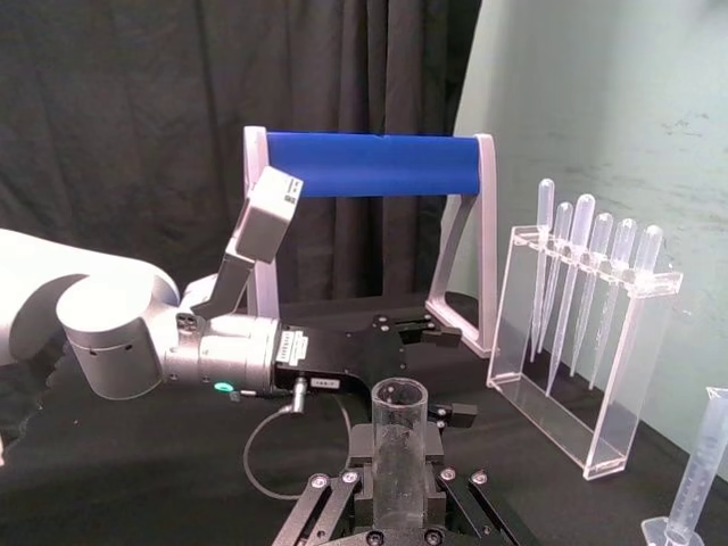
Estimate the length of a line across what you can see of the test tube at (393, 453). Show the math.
Actual size ≈ 1.6 cm
Endpoints: (374, 453), (423, 453)
Apparent size = 423 - 374 = 49 px
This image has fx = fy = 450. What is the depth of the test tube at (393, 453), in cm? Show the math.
Distance from the camera = focal length · actual size / apparent size = 450 · 1.6 / 49 = 14.7 cm
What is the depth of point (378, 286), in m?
1.097
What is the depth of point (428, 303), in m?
0.739
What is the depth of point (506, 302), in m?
0.507
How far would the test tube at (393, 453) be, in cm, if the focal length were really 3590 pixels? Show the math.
Distance from the camera = focal length · actual size / apparent size = 3590 · 1.6 / 49 = 117.2 cm
